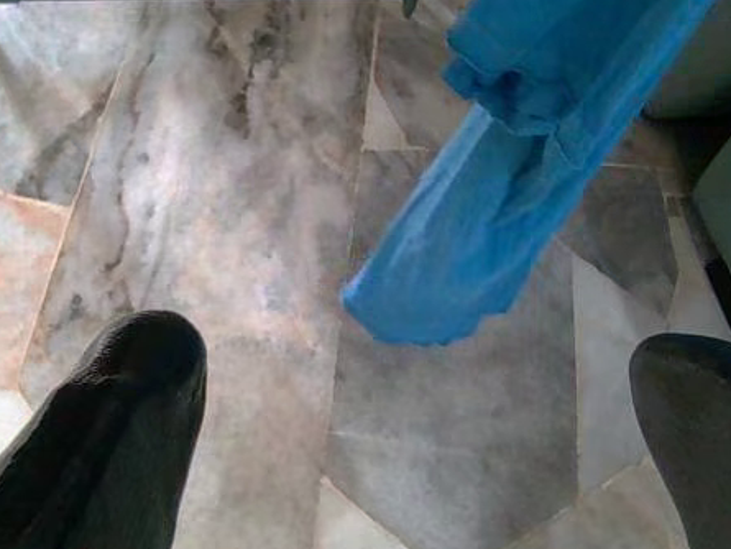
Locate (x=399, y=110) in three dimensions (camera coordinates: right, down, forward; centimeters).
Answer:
(4.9, -22.4, 93.2)

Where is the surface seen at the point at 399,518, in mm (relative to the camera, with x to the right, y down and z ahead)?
(37, 260, 697)

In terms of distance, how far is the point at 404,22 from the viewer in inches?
39.55

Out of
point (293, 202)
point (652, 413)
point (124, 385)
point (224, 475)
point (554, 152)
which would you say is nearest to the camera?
point (124, 385)

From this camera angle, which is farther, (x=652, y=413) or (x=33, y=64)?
(x=33, y=64)

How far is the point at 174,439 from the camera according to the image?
0.280 ft

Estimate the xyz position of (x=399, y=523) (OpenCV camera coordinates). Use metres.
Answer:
(0.037, 0.265, 0.695)

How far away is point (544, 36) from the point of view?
0.34 metres

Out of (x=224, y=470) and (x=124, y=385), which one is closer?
(x=124, y=385)

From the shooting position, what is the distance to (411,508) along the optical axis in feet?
2.31

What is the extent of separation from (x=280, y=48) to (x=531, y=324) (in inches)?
19.54

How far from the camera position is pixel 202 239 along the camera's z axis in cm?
77.2

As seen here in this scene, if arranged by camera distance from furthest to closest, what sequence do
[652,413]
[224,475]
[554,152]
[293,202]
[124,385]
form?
[293,202]
[224,475]
[554,152]
[652,413]
[124,385]

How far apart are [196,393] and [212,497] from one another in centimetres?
61.4

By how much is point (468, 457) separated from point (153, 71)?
605mm

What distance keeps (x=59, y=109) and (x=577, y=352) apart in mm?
697

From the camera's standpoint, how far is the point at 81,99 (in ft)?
2.64

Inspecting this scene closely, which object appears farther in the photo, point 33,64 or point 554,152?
point 33,64

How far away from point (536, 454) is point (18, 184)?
25.98 inches

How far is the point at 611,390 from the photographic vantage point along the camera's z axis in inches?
33.34

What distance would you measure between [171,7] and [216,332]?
0.45m

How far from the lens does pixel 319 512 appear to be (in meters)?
0.68

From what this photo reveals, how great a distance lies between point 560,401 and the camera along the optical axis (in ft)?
2.68
